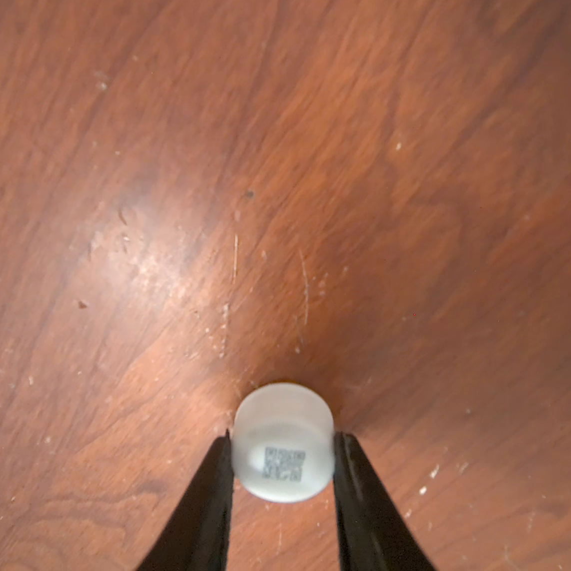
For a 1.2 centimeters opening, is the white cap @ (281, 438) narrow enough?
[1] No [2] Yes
1
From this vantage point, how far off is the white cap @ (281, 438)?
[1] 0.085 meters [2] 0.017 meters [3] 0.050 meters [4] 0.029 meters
1
